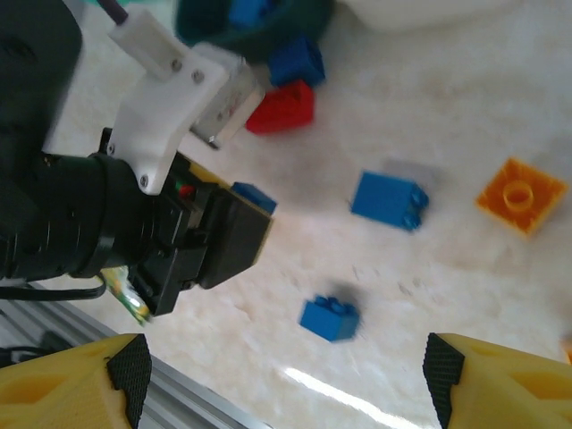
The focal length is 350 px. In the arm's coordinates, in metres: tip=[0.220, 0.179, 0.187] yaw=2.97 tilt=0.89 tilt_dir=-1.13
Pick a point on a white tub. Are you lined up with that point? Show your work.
White tub: at (382, 15)
Spot straight below the gripper: (439, 322)
Gap right in the image ≈ -0.010 m
Gap up in the image ≈ 0.226 m
Image right, in the arm's axes = (cos(yaw), sin(yaw)) = (cos(2.97), sin(2.97)) = (-0.985, 0.171)
Image up, in the arm's axes = (-sin(yaw), cos(yaw)) = (-0.171, -0.985)
Move = gap right × image right + gap up × image up = -0.010 × (-0.985, 0.171) + 0.226 × (-0.171, -0.985) = (-0.029, -0.224) m
Target = tip + move = (0.220, 0.179) + (-0.029, -0.224) = (0.191, -0.045) m
Distance to move = √((-0.029)² + (-0.224)²) = 0.226 m
Lined up (within 0.02 m)? 0.226 ≥ 0.02, so no
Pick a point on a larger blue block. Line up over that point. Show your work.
Larger blue block: at (297, 60)
Spot straight below the gripper: (439, 322)
Gap right in the image ≈ -0.084 m
Gap up in the image ≈ 0.215 m
Image right, in the arm's axes = (cos(yaw), sin(yaw)) = (cos(2.97), sin(2.97)) = (-0.985, 0.171)
Image up, in the arm's axes = (-sin(yaw), cos(yaw)) = (-0.171, -0.985)
Move = gap right × image right + gap up × image up = -0.084 × (-0.985, 0.171) + 0.215 × (-0.171, -0.985) = (0.046, -0.226) m
Target = tip + move = (0.220, 0.179) + (0.046, -0.226) = (0.266, -0.047) m
Distance to move = √(0.046² + (-0.226)²) = 0.231 m
Lined up before the move (within 0.02 m)? 0.231 ≥ 0.02, so no
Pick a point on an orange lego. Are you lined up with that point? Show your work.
Orange lego: at (521, 196)
Spot straight below the gripper: (439, 322)
Gap right in the image ≈ 0.057 m
Gap up in the image ≈ 0.068 m
Image right, in the arm's axes = (cos(yaw), sin(yaw)) = (cos(2.97), sin(2.97)) = (-0.985, 0.171)
Image up, in the arm's axes = (-sin(yaw), cos(yaw)) = (-0.171, -0.985)
Move = gap right × image right + gap up × image up = 0.057 × (-0.985, 0.171) + 0.068 × (-0.171, -0.985) = (-0.068, -0.057) m
Target = tip + move = (0.220, 0.179) + (-0.068, -0.057) = (0.152, 0.122) m
Distance to move = √((-0.068)² + (-0.057)²) = 0.089 m
Lined up (within 0.02 m)? 0.089 ≥ 0.02, so no
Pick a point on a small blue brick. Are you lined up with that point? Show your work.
Small blue brick: at (334, 321)
Spot straight below the gripper: (439, 322)
Gap right in the image ≈ -0.060 m
Gap up in the image ≈ 0.002 m
Image right, in the arm's axes = (cos(yaw), sin(yaw)) = (cos(2.97), sin(2.97)) = (-0.985, 0.171)
Image up, in the arm's axes = (-sin(yaw), cos(yaw)) = (-0.171, -0.985)
Move = gap right × image right + gap up × image up = -0.060 × (-0.985, 0.171) + 0.002 × (-0.171, -0.985) = (0.059, -0.012) m
Target = tip + move = (0.220, 0.179) + (0.059, -0.012) = (0.279, 0.167) m
Distance to move = √(0.059² + (-0.012)²) = 0.060 m
Lined up (within 0.02 m)? 0.060 ≥ 0.02, so no
